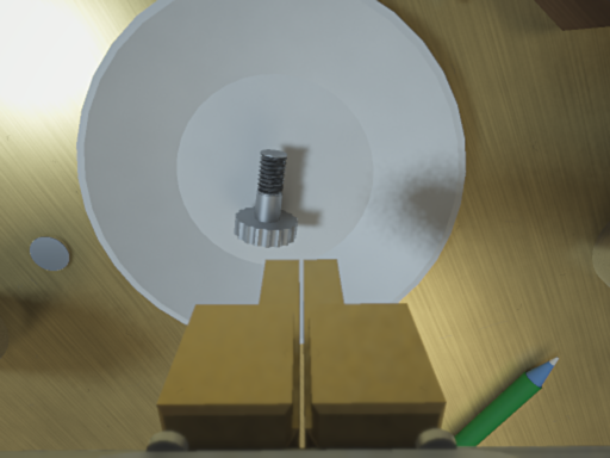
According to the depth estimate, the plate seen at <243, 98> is 180 mm from the camera.
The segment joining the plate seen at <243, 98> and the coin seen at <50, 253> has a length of 129 mm.
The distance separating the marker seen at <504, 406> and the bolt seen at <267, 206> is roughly 192 mm.
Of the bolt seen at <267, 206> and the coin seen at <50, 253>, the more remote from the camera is the coin.
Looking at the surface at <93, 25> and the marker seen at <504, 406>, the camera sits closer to the surface at <93, 25>.
